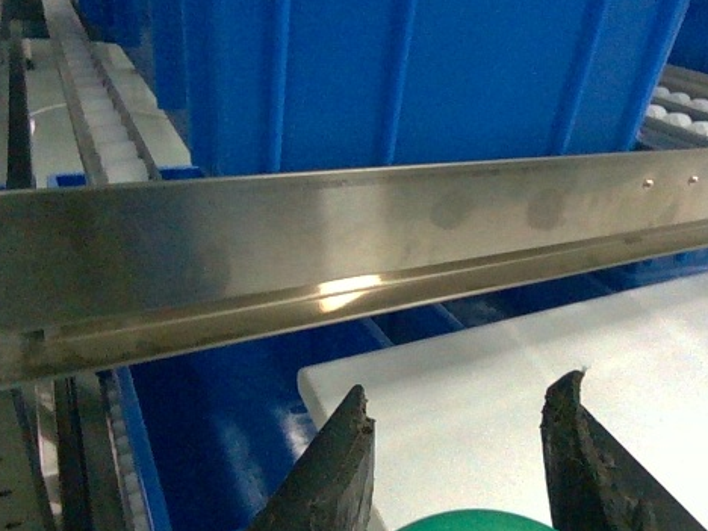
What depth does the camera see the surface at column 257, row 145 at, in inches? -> 11.5 in
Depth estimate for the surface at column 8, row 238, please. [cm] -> 25.4 cm
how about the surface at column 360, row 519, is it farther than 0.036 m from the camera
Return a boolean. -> true
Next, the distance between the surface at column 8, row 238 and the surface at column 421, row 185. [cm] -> 19.0 cm
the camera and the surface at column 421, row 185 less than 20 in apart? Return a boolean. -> true
